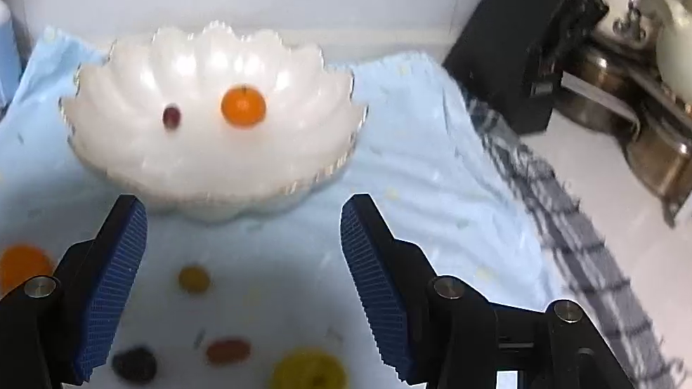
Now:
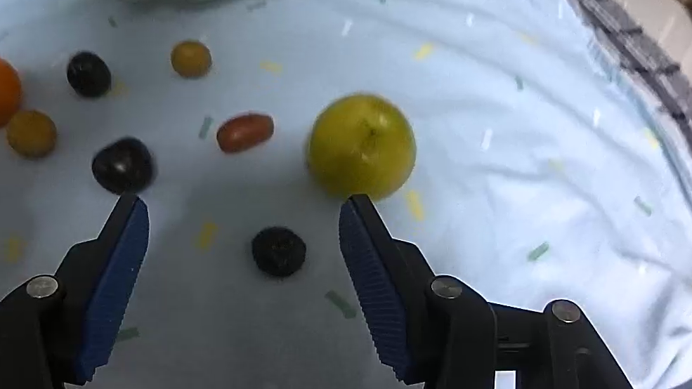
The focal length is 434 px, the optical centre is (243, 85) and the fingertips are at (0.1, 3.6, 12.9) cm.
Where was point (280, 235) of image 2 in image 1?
out of view
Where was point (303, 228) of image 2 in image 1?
out of view
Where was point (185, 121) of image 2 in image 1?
[183, 330]
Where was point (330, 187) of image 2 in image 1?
out of view
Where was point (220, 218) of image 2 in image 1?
out of view
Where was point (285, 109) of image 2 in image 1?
[262, 335]
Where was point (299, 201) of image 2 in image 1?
out of view
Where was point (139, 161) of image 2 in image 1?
[147, 363]
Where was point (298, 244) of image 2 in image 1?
out of view
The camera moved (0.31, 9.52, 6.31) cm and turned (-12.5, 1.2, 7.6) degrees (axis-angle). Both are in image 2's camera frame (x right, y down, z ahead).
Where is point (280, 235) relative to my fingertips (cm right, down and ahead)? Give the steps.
In image 1: out of view, so can't triangulate
Depth by eye ≈ 17.3 cm
Right of the camera ≈ 1.5 cm
Down from the camera ≈ 6.3 cm
Offset = (right, down, depth) - fingertips = (1.5, 6.3, 17.3) - (0.1, 3.6, 12.9) = (1.4, 2.7, 4.4) cm
Is that point where the fingertips would close? no
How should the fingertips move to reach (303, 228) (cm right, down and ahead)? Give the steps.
In image 1: out of view, so can't triangulate
Depth by eye ≈ 18.3 cm
Right of the camera ≈ 2.6 cm
Down from the camera ≈ 6.3 cm
Offset = (right, down, depth) - fingertips = (2.6, 6.3, 18.3) - (0.1, 3.6, 12.9) = (2.5, 2.7, 5.4) cm
Is that point where the fingertips would close? no
